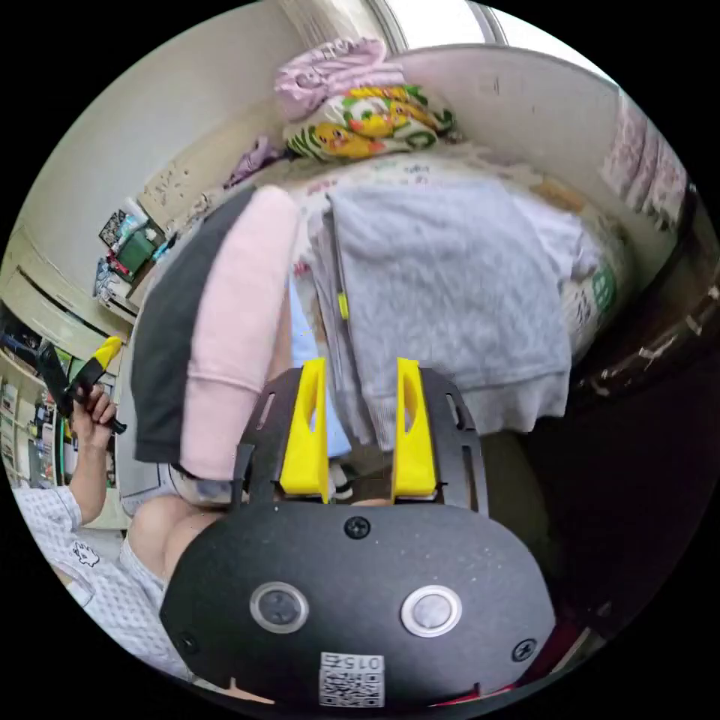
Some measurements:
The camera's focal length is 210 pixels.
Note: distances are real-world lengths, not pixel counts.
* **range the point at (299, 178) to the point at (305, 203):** 0.371 meters.
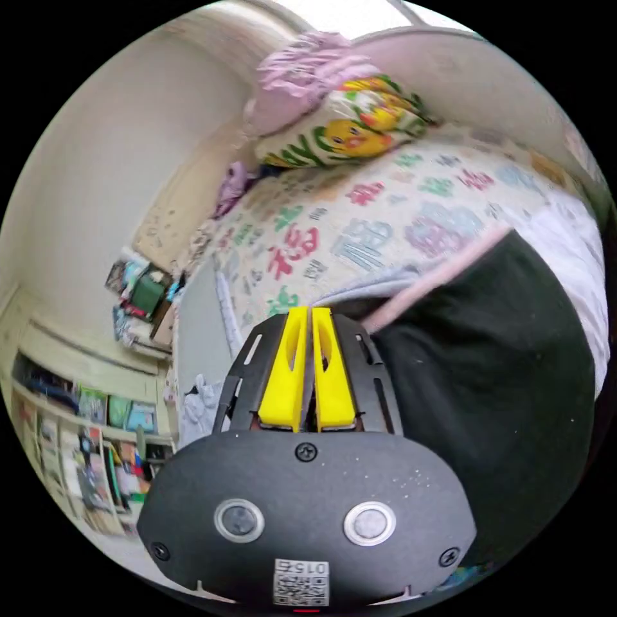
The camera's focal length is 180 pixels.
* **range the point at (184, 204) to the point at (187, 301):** 1.044 meters.
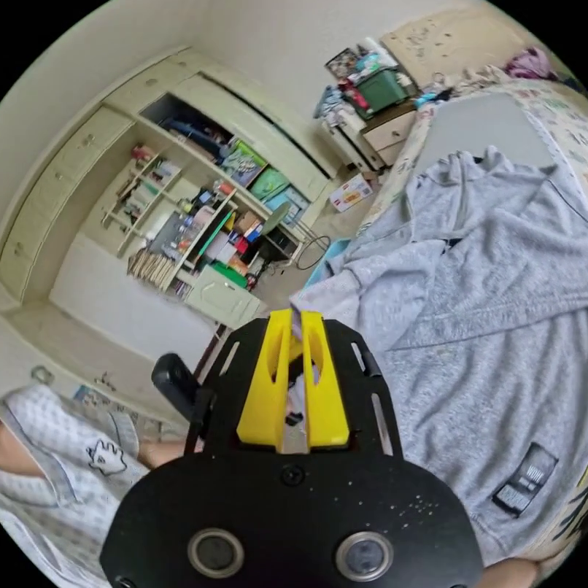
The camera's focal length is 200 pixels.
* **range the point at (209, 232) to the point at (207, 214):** 0.179 meters.
